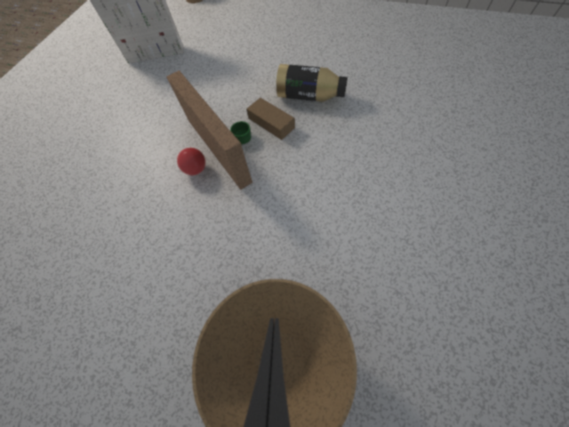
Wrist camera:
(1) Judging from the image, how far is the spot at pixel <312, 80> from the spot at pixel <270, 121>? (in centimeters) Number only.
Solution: 9.0
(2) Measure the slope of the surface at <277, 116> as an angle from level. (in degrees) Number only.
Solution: 0
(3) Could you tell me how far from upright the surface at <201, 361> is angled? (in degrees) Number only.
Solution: 22
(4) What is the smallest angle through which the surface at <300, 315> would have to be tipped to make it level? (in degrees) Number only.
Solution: 52
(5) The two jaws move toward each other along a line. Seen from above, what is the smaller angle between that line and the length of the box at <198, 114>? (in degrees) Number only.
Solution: 56
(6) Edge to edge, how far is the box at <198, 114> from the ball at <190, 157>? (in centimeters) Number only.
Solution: 1.5
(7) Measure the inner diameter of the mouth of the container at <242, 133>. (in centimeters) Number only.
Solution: 2.8
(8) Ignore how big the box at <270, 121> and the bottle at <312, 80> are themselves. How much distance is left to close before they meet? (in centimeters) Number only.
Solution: 2.3
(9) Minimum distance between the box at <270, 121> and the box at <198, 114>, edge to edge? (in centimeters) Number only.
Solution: 6.1
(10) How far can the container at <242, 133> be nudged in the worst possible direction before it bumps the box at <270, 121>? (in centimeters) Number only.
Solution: 1.9
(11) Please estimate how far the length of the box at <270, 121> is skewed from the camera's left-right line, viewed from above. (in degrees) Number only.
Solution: 42
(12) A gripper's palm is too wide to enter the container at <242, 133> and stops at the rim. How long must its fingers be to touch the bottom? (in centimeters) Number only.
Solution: 1.5
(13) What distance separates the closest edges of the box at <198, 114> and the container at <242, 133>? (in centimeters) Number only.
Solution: 1.7
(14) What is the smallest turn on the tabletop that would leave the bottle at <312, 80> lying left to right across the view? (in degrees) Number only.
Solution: 13
